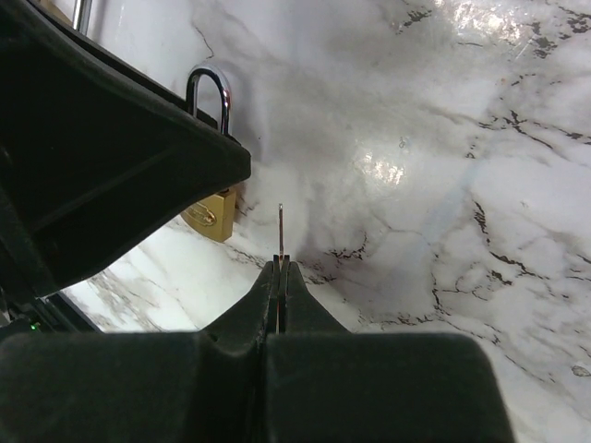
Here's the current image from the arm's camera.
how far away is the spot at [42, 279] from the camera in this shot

roughly 9.3 centimetres

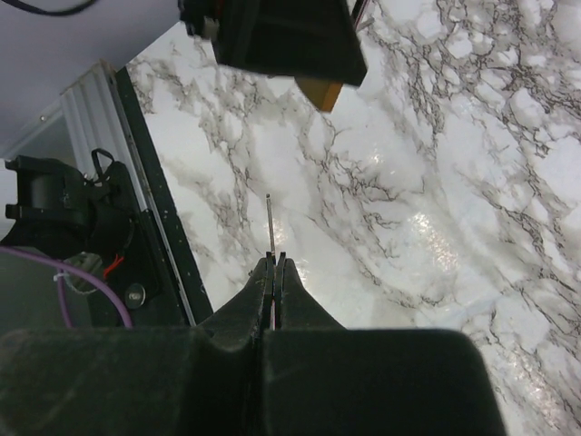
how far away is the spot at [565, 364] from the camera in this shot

roughly 27.0 centimetres

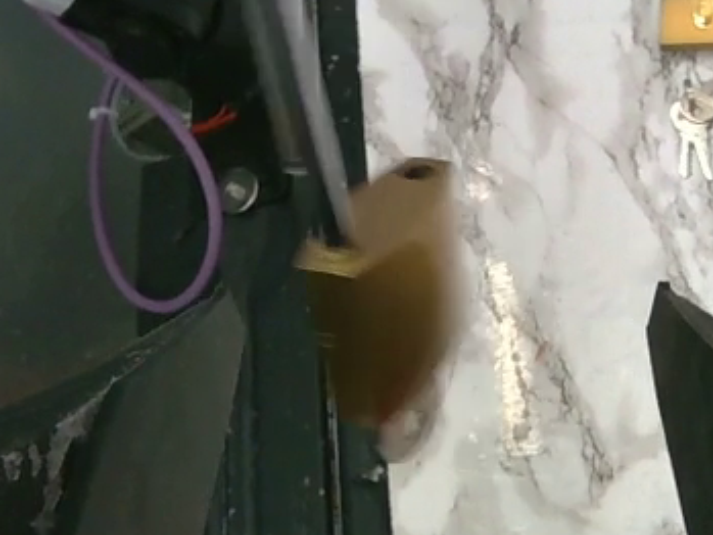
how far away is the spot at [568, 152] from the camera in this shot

roughly 43.0 centimetres

